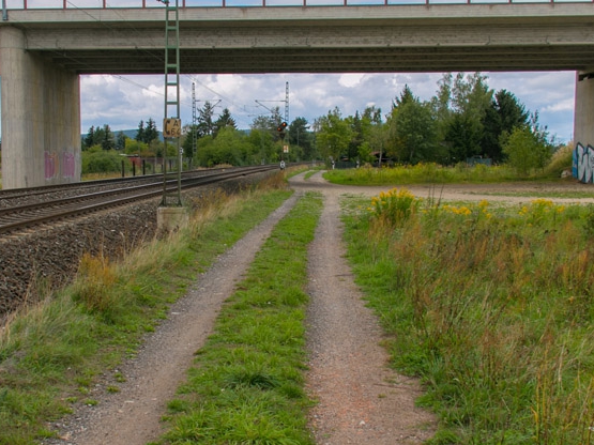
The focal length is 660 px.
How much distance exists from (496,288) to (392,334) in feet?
6.21

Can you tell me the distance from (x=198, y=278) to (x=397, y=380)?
19.3 feet

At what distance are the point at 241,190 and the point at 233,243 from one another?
15.0m

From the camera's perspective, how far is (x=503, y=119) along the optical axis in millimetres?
81658

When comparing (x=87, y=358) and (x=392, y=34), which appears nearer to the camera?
(x=87, y=358)

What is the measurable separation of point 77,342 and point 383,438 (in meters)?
3.71

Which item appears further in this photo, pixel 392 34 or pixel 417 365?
pixel 392 34

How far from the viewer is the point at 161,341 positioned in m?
7.69

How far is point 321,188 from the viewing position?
41514mm

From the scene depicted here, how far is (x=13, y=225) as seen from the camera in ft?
43.8

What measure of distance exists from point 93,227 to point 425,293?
30.8 feet

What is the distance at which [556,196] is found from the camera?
27.9m

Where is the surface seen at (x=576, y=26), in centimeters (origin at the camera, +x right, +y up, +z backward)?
(1316, 933, -3289)

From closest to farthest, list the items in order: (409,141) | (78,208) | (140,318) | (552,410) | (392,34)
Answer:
1. (552,410)
2. (140,318)
3. (78,208)
4. (392,34)
5. (409,141)

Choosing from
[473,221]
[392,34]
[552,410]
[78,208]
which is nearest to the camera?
[552,410]

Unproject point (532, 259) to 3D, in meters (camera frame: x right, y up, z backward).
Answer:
(3.65, -0.58, -10.71)

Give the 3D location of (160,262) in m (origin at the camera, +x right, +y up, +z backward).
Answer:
(-2.46, -0.72, -11.56)

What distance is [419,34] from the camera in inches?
1287

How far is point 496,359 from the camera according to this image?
5.72m

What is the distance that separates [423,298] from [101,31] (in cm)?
2869

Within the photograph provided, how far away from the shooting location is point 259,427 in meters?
4.85

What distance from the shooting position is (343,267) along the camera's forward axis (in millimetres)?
12502
